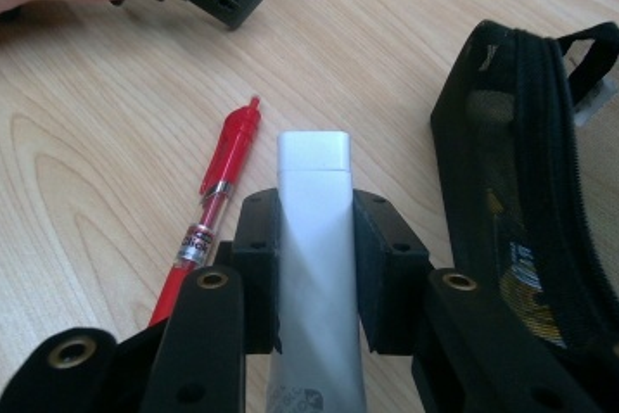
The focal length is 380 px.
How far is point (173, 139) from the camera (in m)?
0.185
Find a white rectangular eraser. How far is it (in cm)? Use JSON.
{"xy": [313, 149], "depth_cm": 11.1}
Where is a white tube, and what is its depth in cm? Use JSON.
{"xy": [315, 374], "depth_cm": 8.6}
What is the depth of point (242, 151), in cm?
17.7
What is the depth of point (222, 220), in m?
0.168
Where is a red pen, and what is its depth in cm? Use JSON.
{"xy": [242, 121], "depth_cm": 18.1}
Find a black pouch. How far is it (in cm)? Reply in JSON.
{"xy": [536, 114], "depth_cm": 11.0}
